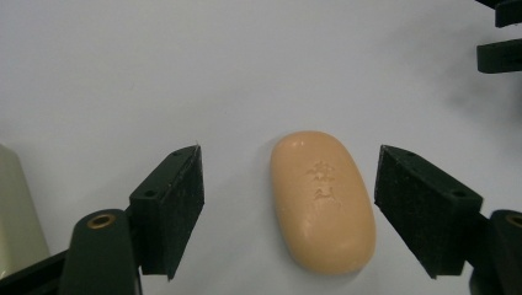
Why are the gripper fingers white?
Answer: They're not, they're black.
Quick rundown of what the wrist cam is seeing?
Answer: A bar of soap lies on a plain light grey surface between two open black gripper fingers. Part of a pale beige object shows at the left edge, and some dark pieces poke in at the top right.
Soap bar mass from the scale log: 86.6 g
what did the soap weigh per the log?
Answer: The log puts the soap at 86.6 g.
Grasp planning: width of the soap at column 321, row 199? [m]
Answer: Roughly 0.055m.
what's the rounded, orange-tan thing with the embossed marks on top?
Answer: It looks like a bar of soap.
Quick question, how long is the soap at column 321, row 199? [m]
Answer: Roughly 0.086m.
